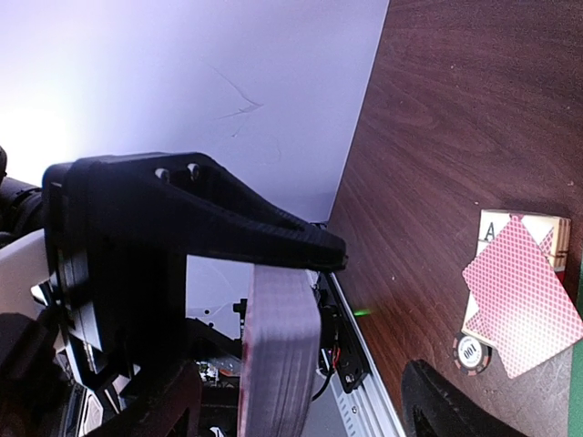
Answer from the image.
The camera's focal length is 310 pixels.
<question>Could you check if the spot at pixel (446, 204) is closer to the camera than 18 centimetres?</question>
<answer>no</answer>
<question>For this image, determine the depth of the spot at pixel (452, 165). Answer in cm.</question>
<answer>24.9 centimetres</answer>
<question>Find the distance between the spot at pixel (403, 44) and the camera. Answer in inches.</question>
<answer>12.7 inches</answer>
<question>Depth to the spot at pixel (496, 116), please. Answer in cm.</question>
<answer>19.8 centimetres</answer>
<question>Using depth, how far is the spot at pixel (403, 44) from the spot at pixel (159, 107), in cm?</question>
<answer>36.2 centimetres</answer>
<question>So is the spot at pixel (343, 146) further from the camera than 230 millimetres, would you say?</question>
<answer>yes</answer>
